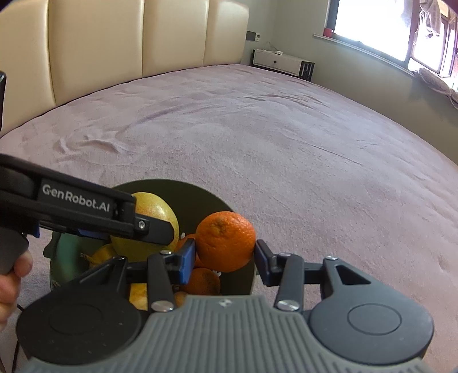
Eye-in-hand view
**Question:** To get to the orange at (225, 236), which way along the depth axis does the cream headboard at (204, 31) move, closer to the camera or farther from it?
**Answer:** Closer

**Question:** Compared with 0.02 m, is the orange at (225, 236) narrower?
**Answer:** No

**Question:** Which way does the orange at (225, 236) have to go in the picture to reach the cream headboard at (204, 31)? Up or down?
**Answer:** Up

